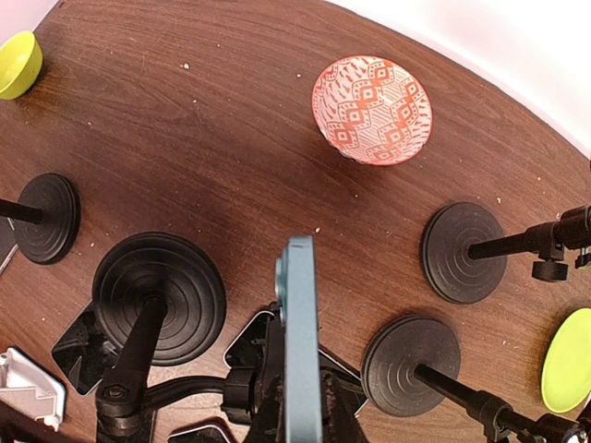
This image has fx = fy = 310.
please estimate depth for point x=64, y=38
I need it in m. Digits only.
0.339
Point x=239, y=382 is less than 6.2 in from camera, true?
yep
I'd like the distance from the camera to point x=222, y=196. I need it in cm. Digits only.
31.3
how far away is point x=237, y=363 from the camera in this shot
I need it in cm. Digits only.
28.4
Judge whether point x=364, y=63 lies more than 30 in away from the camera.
nope
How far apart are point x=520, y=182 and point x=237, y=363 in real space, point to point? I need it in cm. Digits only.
39.6
